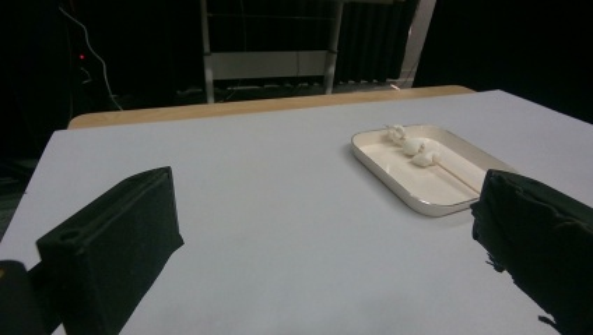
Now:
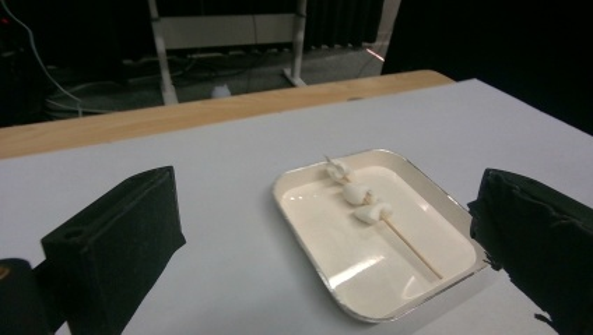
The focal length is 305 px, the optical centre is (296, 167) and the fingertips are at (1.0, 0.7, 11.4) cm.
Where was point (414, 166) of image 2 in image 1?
[454, 133]
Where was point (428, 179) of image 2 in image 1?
[466, 140]
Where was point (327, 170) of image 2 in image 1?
[389, 134]
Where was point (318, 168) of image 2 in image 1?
[380, 133]
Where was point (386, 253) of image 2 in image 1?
[441, 184]
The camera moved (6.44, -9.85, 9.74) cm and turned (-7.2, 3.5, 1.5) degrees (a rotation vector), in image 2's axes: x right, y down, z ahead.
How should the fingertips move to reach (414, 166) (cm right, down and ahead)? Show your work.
Same point in image 1: (454, 133)
Lens distortion: small
Corrected for the turn = (454, 133) rotated by (7.2, -3.5, -1.5) degrees = (433, 91)
Disparity in y = 91 - 166 = -75 px
Pixels from centre = 91 - 167 = -76 px
Depth = (focal length * move down - pixels from centre * move ahead) / disparity = (305 * (-9.85) - (-76) * 9.74) / (-75) = (-3004.25 - (-740.24)) / (-75) = -2264.01 / (-75) = 30.2 cm
Right of the camera = (x - centre x) * depth / focal length = (414 - 296) * 30.2 / 305 = 11.7 cm
Down from the camera = (y - centre y) * depth / focal length = (166 - 167) * 30.2 / 305 = -0.1 cm
Offset = (right, down, depth) - fingertips = (11.7, -0.1, 30.2) - (1.0, 0.7, 11.4) = (10.7, -0.8, 18.8) cm
If I closed now, would that point be between the fingertips? no
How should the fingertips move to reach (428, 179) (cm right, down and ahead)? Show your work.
Same point in image 1: (466, 140)
Lens distortion: small
Corrected for the turn = (466, 140) rotated by (7.2, -3.5, -1.5) degrees = (444, 98)
Disparity in y = 98 - 179 = -81 px
Pixels from centre = 98 - 167 = -69 px
Depth = (focal length * move down - pixels from centre * move ahead) / disparity = (305 * (-9.85) - (-69) * 9.74) / (-81) = (-3004.25 - (-672.06)) / (-81) = -2332.19 / (-81) = 28.8 cm
Right of the camera = (x - centre x) * depth / focal length = (428 - 296) * 28.8 / 305 = 12.5 cm
Down from the camera = (y - centre y) * depth / focal length = (179 - 167) * 28.8 / 305 = 1.1 cm
Offset = (right, down, depth) - fingertips = (12.5, 1.1, 28.8) - (1.0, 0.7, 11.4) = (11.5, 0.4, 17.4) cm
If I closed now, would that point be between the fingertips? no
